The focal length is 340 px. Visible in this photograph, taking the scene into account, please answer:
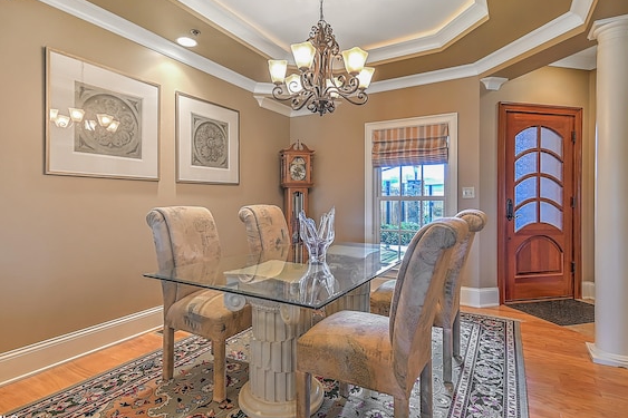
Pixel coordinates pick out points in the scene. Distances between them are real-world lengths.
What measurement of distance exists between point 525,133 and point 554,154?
0.41m

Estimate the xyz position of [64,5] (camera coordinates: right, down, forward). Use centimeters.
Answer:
(-166, -136, 227)

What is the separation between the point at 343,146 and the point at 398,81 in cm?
97

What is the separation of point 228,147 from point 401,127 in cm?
193

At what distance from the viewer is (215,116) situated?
347cm

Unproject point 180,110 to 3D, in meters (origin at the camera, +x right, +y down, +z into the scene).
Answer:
(-1.22, -0.89, 3.11)

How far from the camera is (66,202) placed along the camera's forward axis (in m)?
2.35

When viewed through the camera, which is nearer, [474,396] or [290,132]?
[474,396]

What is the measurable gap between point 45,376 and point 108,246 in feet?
2.91

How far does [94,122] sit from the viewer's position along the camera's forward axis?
2.47 metres

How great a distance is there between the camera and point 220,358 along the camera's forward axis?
186 cm

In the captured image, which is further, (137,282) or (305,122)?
(305,122)

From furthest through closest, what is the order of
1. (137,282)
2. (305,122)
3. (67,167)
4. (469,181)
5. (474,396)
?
(305,122)
(469,181)
(137,282)
(67,167)
(474,396)

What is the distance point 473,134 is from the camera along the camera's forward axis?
3.50m

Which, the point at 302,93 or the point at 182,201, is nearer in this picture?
the point at 302,93

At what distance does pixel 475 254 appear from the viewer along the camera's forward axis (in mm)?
3538

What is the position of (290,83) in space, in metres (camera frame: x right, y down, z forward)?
(-0.17, -0.93, 2.50)

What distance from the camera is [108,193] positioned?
2.60 meters

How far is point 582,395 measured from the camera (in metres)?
1.94

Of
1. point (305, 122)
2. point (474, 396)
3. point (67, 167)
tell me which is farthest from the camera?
point (305, 122)

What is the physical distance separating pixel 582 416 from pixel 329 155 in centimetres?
332

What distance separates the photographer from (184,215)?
2262 millimetres

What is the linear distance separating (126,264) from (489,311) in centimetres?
334
